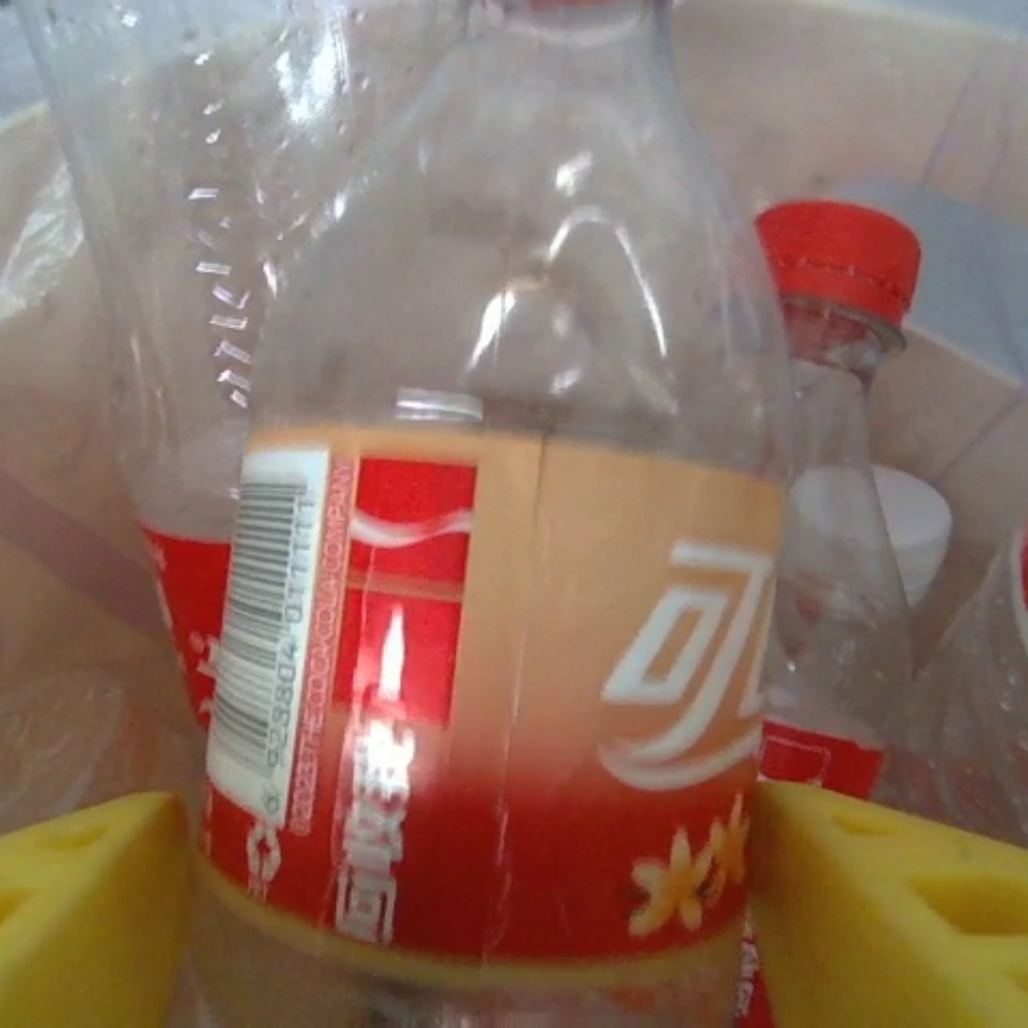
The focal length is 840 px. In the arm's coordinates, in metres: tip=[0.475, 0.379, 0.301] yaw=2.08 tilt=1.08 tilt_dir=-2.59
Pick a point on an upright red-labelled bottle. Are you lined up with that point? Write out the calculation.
Upright red-labelled bottle: pixel (500, 686)
Going straight down, the gripper lands at: (468, 831)
Offset right in the image: about 0.006 m
Offset up in the image: about 0.004 m
Image right, in the arm's axes = (cos(yaw), sin(yaw)) = (cos(2.08), sin(2.08)) = (-0.487, 0.873)
Image up, in the arm's axes = (-sin(yaw), cos(yaw)) = (-0.873, -0.487)
Move = offset right * image right + offset up * image up = 0.006 * (-0.487, 0.873) + 0.004 * (-0.873, -0.487) = (-0.006, 0.003) m
New position = tip + move = (0.475, 0.379) + (-0.006, 0.003) = (0.469, 0.382) m
Length of the move = sqrt((-0.006)^2 + 0.003^2) = 0.007 m
Lined up (within 0.02 m)? 0.007 < 0.02, so yes
